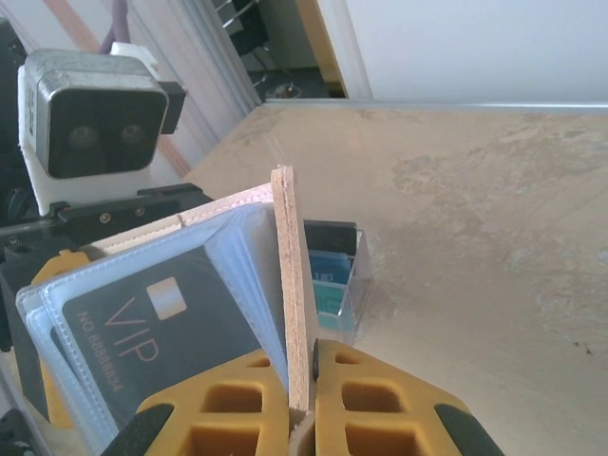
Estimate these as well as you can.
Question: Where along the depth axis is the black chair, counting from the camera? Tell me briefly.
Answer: The camera is 108.2 inches from the black chair.

